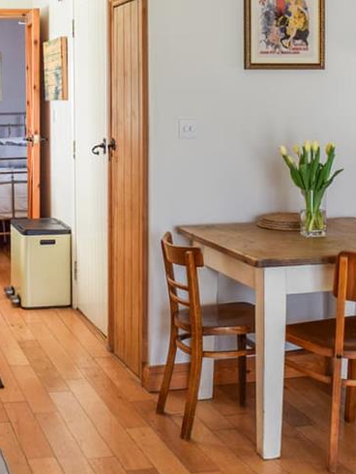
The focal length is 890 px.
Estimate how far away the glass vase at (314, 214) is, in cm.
383.2
